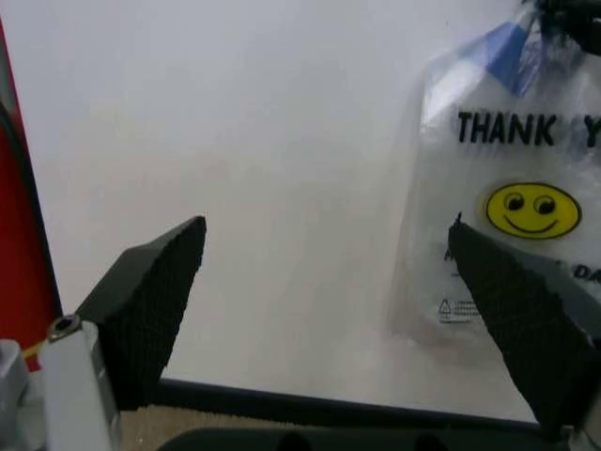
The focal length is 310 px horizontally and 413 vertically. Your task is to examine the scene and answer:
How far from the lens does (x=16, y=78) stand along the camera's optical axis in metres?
0.503

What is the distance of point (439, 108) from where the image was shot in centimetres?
44.4

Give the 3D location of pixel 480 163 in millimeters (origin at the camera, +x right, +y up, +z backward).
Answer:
(275, 72, -459)

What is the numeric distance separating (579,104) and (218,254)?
1.876 feet

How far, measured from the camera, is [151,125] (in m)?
0.510

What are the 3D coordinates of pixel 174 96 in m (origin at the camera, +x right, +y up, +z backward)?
(-0.200, 0.158, -0.493)

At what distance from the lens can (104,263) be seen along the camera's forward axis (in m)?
0.595

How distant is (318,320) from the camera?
595 millimetres

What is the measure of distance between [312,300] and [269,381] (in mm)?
188

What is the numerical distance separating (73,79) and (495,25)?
651 millimetres

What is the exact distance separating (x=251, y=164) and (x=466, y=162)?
13.32 inches

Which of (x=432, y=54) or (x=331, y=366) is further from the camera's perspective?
(x=331, y=366)

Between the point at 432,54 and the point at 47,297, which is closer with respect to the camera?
the point at 432,54

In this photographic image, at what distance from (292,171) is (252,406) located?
1.373 ft

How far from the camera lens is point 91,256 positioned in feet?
1.928

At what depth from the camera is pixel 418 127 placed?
482mm

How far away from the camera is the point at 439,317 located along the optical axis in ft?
1.768

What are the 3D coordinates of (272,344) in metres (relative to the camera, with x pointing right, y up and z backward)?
(-0.051, -0.179, -0.620)

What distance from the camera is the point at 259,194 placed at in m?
0.531

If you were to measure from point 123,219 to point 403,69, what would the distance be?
0.519 meters
